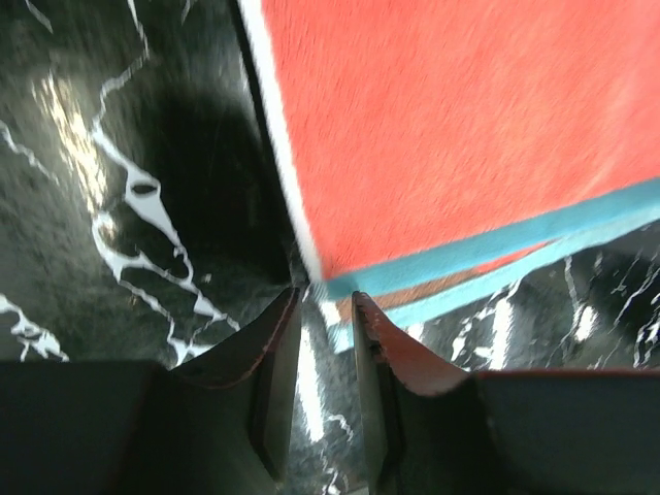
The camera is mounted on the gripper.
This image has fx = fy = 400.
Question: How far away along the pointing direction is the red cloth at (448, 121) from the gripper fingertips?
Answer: 4.5 cm

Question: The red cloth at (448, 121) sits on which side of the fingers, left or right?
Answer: Right

